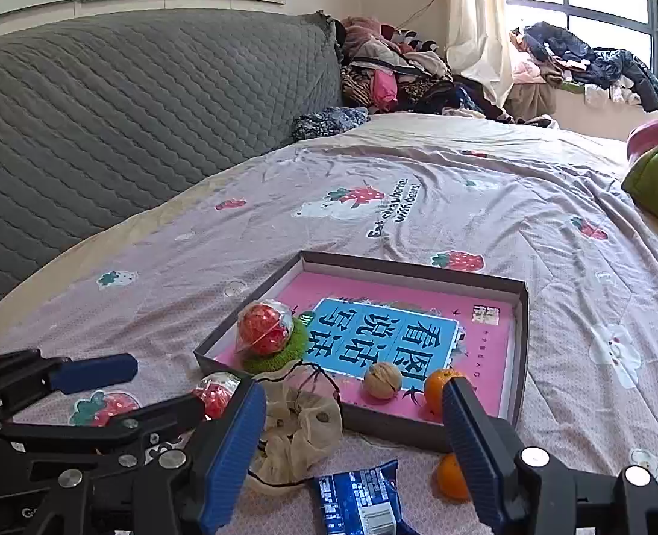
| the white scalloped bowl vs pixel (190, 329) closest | not found |
| lens-to-pixel (439, 165) distance (inches) | 33.5 |
| the blue snack packet distance from viewpoint (inches) | 7.8 |
